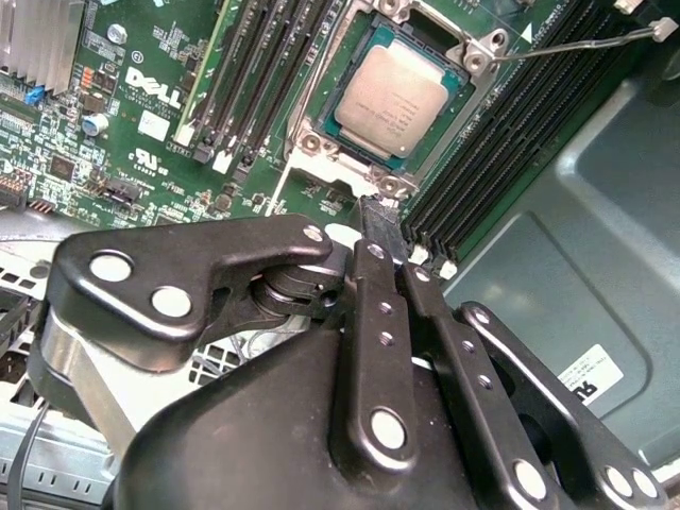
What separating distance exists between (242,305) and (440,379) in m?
0.05

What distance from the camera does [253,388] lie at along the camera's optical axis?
67 mm

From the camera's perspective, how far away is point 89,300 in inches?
2.52

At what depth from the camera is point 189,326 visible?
0.222 ft

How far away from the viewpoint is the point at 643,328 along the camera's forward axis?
14.4 cm

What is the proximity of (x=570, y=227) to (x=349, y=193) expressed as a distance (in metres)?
0.11

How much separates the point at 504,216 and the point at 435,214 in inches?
1.61

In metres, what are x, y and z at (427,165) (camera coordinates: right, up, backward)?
(0.046, 0.046, -0.219)

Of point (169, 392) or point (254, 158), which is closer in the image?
point (169, 392)

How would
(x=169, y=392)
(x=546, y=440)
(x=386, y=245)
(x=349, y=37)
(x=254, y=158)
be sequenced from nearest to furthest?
(x=169, y=392) → (x=546, y=440) → (x=386, y=245) → (x=349, y=37) → (x=254, y=158)

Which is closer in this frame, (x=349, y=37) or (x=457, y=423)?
(x=457, y=423)

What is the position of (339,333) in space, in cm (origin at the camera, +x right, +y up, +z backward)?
(0.0, -1.7, -9.0)

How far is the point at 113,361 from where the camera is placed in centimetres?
6.8

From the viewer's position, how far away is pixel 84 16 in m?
0.18

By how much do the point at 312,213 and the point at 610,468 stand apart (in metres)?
0.18

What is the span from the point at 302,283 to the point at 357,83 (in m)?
0.12

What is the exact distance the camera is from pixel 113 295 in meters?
0.07

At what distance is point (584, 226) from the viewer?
18.5 centimetres

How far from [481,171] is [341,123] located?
0.08 meters

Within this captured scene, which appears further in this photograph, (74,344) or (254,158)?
(254,158)

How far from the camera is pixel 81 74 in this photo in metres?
0.19

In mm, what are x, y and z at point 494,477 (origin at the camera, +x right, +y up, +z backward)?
(25, -36, -66)

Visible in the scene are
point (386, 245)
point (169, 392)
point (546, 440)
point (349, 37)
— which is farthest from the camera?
point (349, 37)
